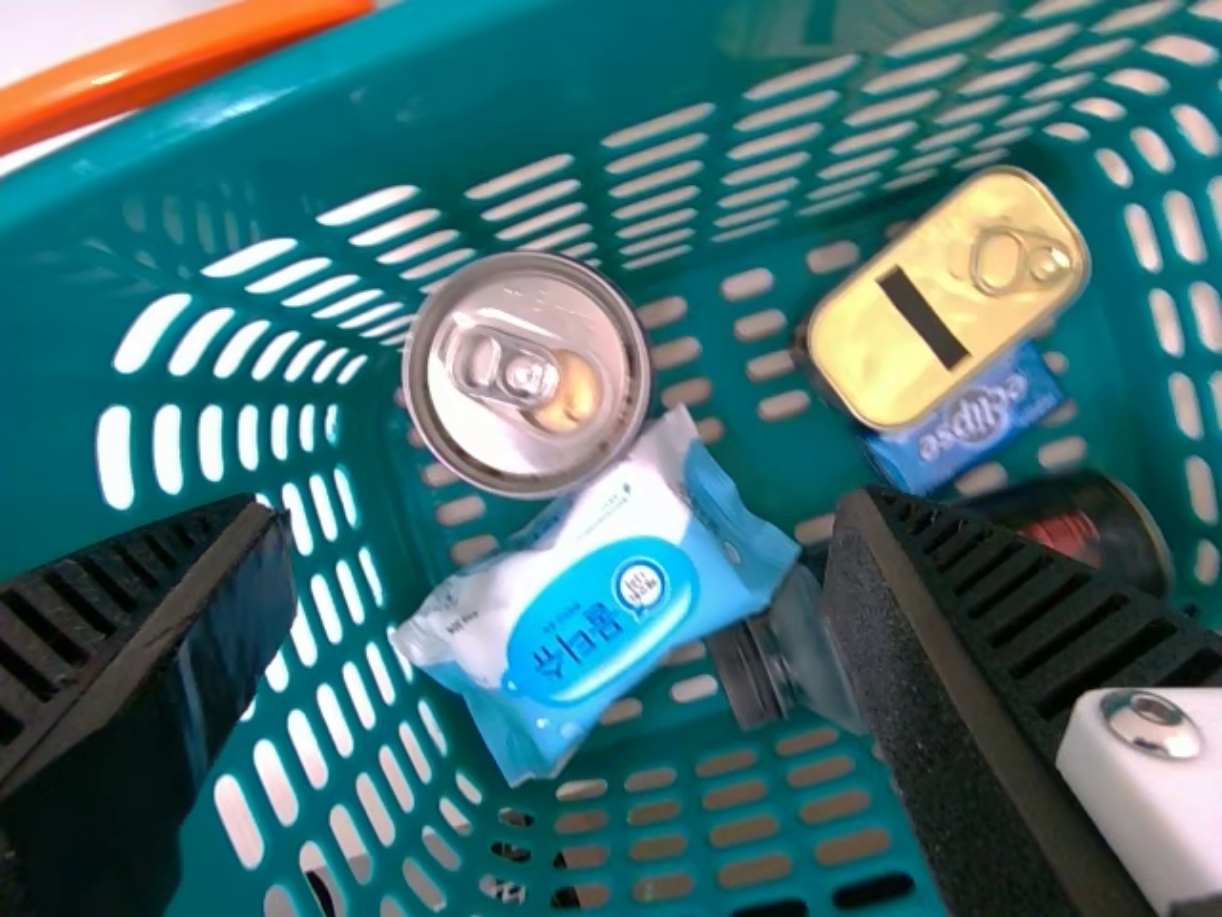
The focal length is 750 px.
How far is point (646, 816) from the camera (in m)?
0.287
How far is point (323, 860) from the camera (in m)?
0.220
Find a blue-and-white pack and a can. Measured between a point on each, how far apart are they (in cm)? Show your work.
Blue-and-white pack: pixel (652, 558), depth ≈ 26.9 cm
Can: pixel (524, 352), depth ≈ 16.4 cm
Offset across the image ≈ 7.0 cm
Depth offset = 26.9 - 16.4 = 10.5 cm
Total distance = sqrt(offset across the image^2 + depth offset^2) = sqrt(7.0^2 + 10.5^2) = 12.6 cm
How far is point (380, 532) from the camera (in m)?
0.308
